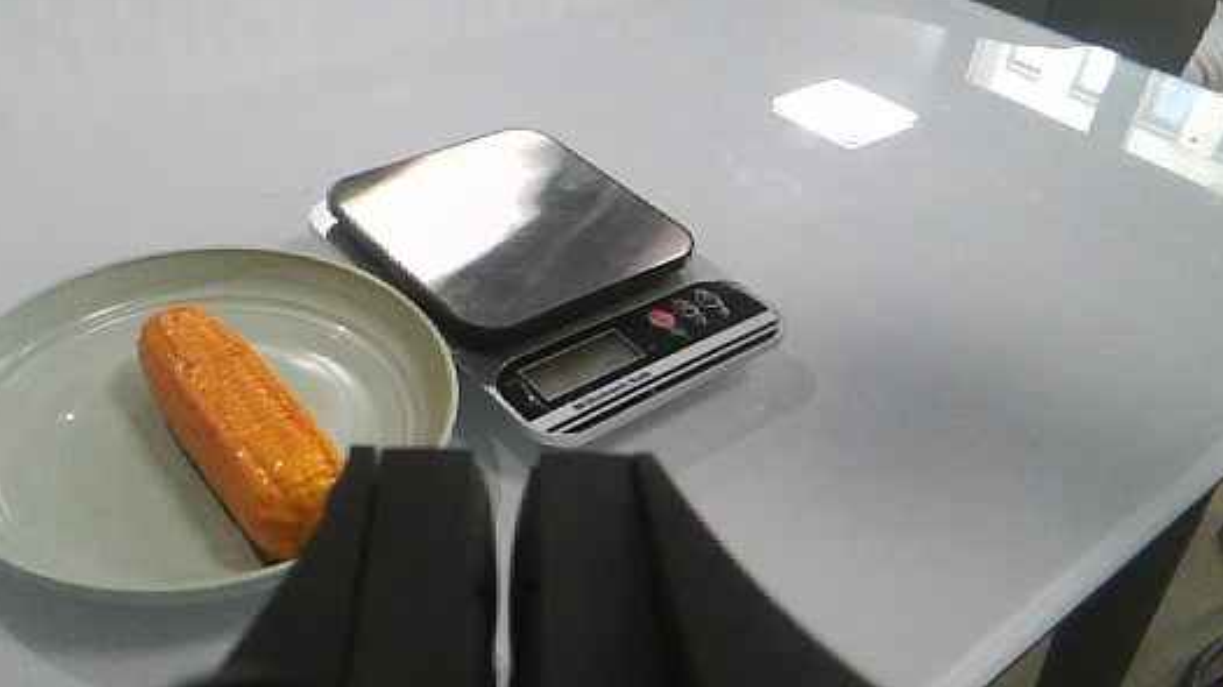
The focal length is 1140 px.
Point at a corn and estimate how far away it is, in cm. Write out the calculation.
Pixel: (252, 438)
Endpoints: (192, 460), (287, 388)
Apparent size = sqrt((287 - 192)^2 + (460 - 388)^2) = 119 px
True size: about 4.2 cm
Distance from the camera = focal length * true size / apparent size = 1140 * 4.2 / 119 = 40.2 cm
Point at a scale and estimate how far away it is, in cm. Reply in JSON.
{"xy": [574, 299], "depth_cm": 49.8}
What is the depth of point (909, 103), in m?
0.77
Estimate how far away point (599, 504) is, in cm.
10.3
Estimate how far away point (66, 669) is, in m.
0.37
